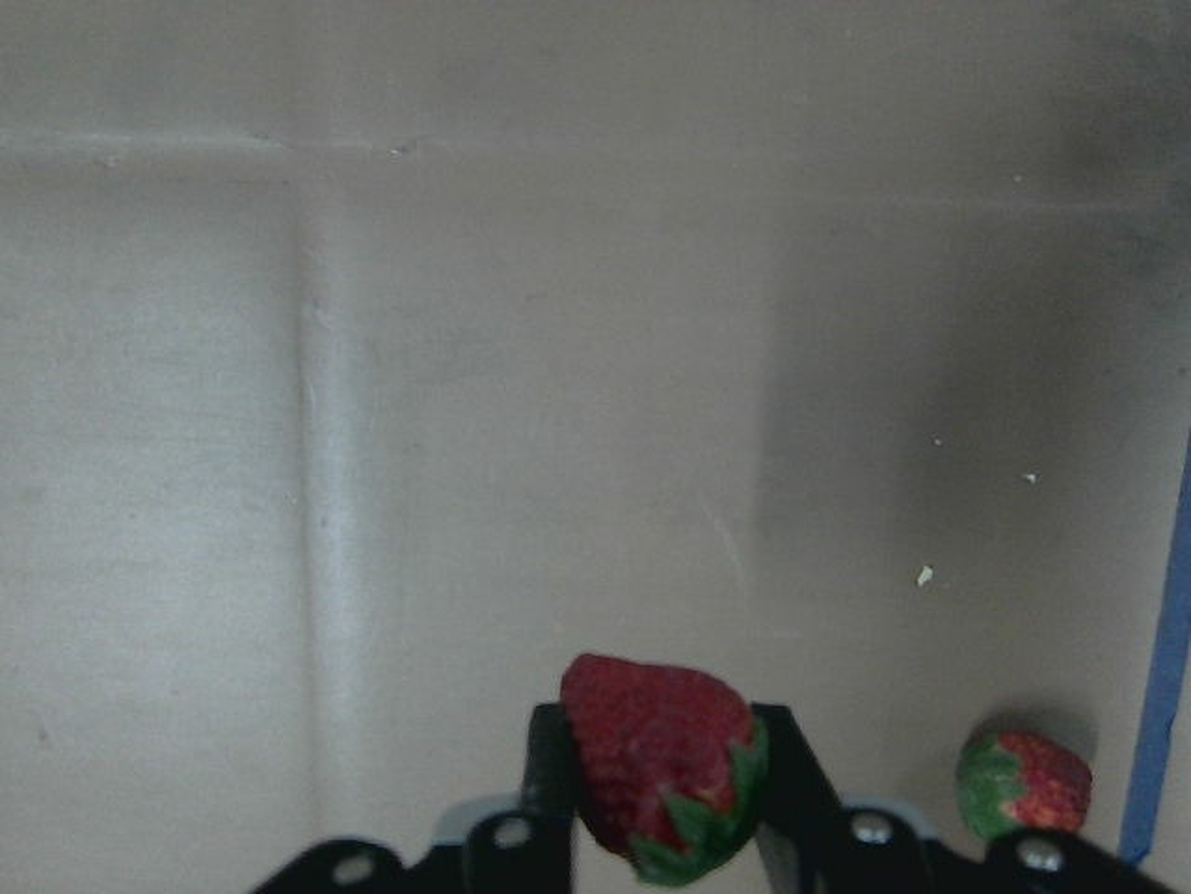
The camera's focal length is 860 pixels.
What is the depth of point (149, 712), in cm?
24.8
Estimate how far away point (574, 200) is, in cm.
21.9
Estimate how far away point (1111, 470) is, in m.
0.234
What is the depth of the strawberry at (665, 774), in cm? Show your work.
Real size: about 2.8 cm
Opposite edges: (578, 762), (759, 788)
Size in pixels = sqrt((759 - 578)^2 + (788 - 762)^2) = 183 px
Depth = focal length * real size / size in pixels = 860 * 2.8 / 183 = 13.2 cm
